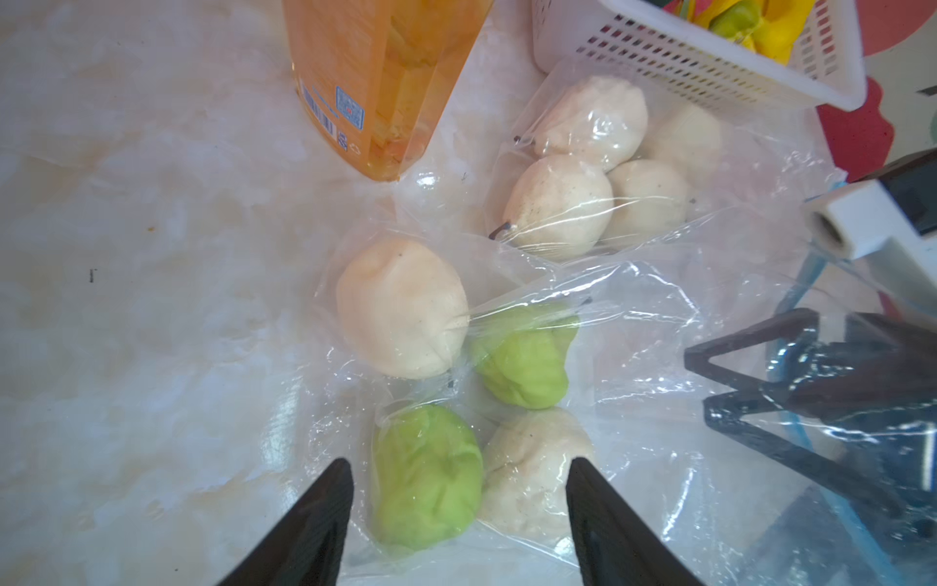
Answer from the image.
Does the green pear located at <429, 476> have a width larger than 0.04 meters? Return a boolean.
true
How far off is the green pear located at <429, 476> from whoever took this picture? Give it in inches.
6.7 inches
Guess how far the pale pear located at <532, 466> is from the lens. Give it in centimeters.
19.1 centimeters
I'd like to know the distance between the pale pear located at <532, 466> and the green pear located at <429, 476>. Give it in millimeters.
62 millimeters
